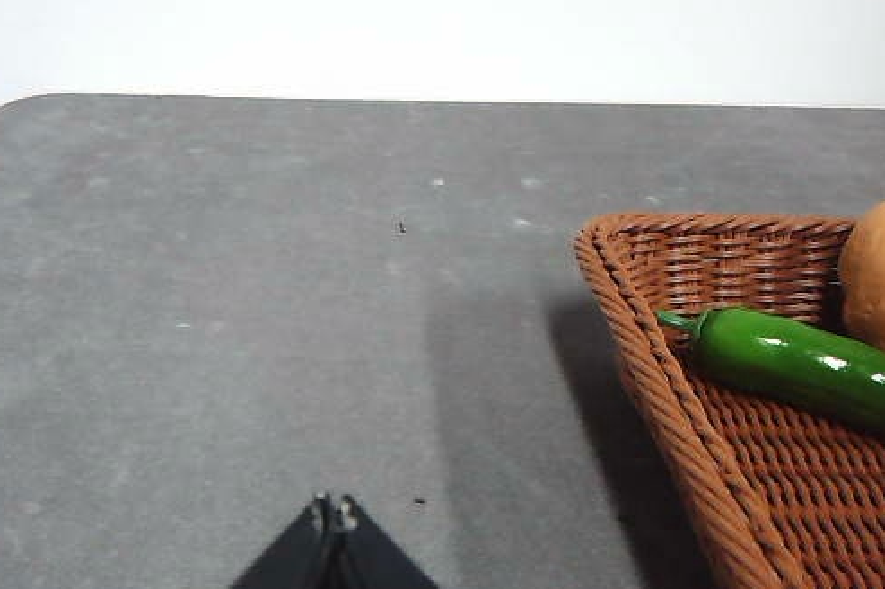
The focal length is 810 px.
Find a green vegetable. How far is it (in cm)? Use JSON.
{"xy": [796, 363], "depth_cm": 31.2}
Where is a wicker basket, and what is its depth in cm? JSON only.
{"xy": [679, 413], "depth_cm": 24.4}
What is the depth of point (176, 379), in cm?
36.3
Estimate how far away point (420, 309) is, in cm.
42.0
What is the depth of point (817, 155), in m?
0.620
